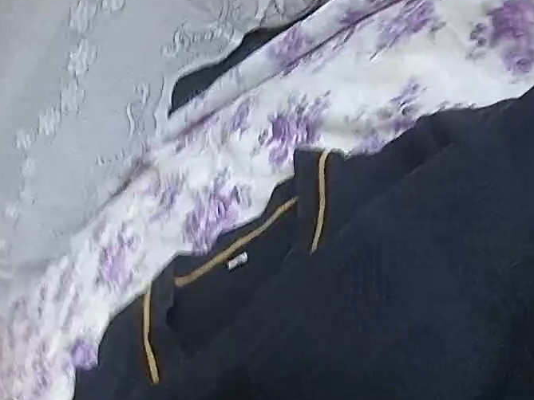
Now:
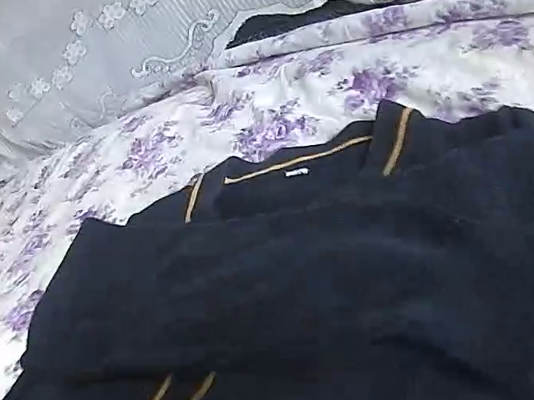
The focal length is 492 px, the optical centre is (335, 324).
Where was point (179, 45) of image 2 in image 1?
[124, 129]
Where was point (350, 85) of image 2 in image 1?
[270, 136]
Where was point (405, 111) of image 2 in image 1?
[322, 158]
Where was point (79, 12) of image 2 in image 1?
[18, 129]
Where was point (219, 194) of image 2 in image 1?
[171, 305]
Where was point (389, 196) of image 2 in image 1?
[314, 285]
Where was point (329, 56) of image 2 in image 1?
[246, 107]
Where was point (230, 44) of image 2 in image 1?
[169, 113]
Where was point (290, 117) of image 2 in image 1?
[224, 191]
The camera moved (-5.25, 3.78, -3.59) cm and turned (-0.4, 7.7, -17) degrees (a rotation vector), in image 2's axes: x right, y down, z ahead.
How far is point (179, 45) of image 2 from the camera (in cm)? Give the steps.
In image 1: (124, 129)
Lens distortion: too large to triangulate
Estimated depth ≈ 57.5 cm
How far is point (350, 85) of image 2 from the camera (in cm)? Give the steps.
In image 1: (270, 136)
Lens distortion: too large to triangulate
Estimated depth ≈ 32.5 cm
